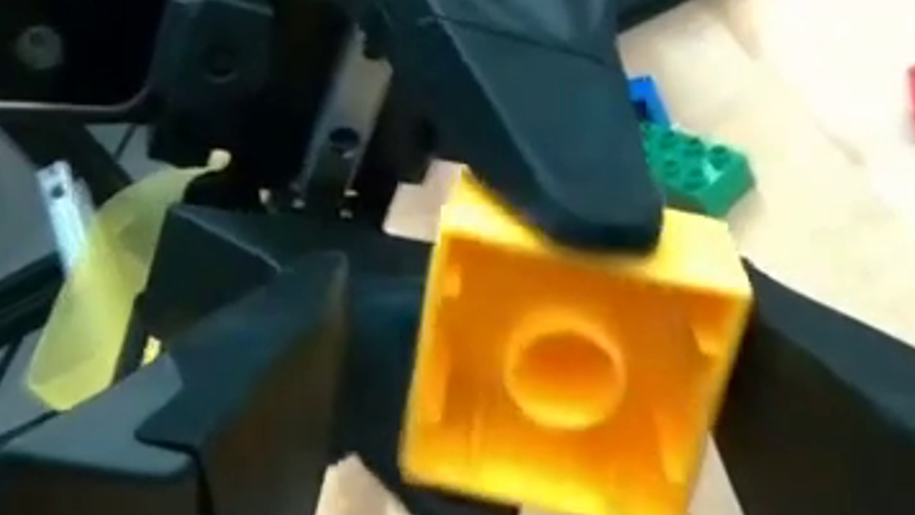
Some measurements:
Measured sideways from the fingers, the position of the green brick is 10.4 centimetres to the right.
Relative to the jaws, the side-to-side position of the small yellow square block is 0.3 centimetres to the right.
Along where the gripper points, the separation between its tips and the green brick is 24.6 centimetres.
